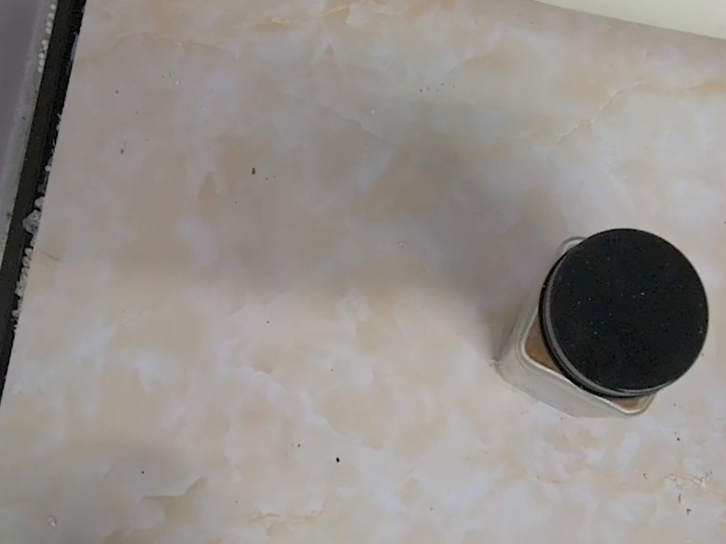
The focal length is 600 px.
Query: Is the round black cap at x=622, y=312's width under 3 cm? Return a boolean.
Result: False
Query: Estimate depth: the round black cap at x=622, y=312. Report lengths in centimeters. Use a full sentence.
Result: The camera is separated from the round black cap at x=622, y=312 by 15.7 cm.
